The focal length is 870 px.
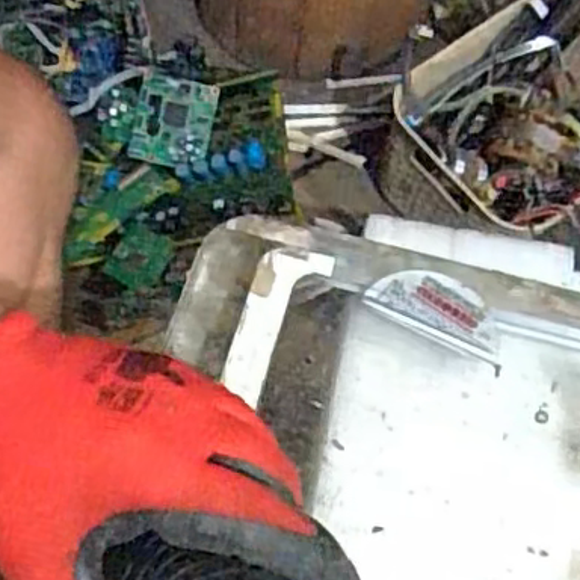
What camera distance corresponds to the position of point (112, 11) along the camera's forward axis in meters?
1.042

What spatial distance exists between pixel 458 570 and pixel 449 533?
0.75 inches

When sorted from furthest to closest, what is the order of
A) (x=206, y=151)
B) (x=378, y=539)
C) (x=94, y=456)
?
1. (x=206, y=151)
2. (x=378, y=539)
3. (x=94, y=456)

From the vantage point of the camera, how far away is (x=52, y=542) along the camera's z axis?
285mm

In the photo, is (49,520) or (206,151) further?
(206,151)

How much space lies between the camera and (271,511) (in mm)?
288

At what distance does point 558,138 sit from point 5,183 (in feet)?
2.051

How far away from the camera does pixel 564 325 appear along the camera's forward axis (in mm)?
560

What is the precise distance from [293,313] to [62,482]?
0.283m

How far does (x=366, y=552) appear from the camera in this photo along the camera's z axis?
47.1 cm

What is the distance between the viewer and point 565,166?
0.896 metres

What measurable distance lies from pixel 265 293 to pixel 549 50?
522 millimetres

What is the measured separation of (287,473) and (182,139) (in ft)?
2.167

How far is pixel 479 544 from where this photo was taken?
1.568 feet

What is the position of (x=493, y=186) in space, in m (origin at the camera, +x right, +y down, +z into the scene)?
(0.195, -0.101, 0.869)

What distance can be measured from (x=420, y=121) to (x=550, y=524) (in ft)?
1.589

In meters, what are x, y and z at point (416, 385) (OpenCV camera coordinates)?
(0.073, 0.057, 0.526)

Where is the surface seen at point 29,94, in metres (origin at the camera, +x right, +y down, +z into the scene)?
(-0.135, -0.101, 0.438)

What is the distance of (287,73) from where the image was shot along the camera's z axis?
3.427ft

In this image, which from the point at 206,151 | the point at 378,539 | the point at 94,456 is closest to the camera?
the point at 94,456

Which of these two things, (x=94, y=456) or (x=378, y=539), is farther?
(x=378, y=539)

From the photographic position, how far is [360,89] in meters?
1.048

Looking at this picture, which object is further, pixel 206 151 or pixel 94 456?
pixel 206 151
